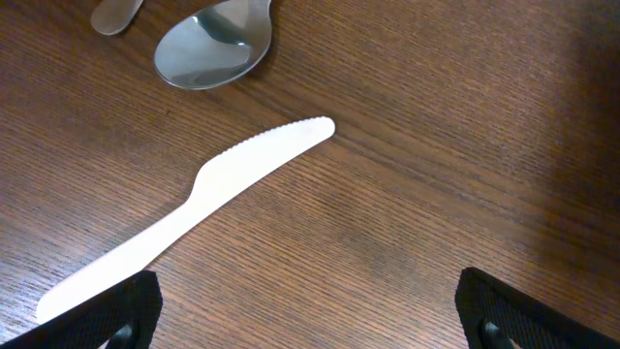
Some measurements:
Q1. What is the depth value of the spot at pixel <201, 192>?
Options: 16 centimeters | 23 centimeters
A1. 16 centimeters

Q2. how far away is the spot at pixel <374, 31> from the camera in this shot
Options: 17 centimeters | 26 centimeters
A2. 17 centimeters

Q3. How far does the spot at pixel <506, 216> sit from the spot at pixel <201, 192>?
Options: 9 centimeters | 5 centimeters | 16 centimeters | 27 centimeters
A3. 16 centimeters

Q4. The spot at pixel <162, 69> closer than the spot at pixel <533, 72>?
Options: Yes | No
A4. Yes

Q5. What's the depth to the spot at pixel <38, 28>?
Options: 9 centimeters | 17 centimeters | 5 centimeters | 32 centimeters
A5. 17 centimeters

Q6. Give the depth of the spot at pixel <506, 216> relative to the camera.
Options: 23 centimeters | 16 centimeters | 11 centimeters | 8 centimeters
A6. 16 centimeters

Q7. How far does the spot at pixel <221, 182> lie from the point of view of this shot?
Options: 8 centimeters | 16 centimeters
A7. 16 centimeters

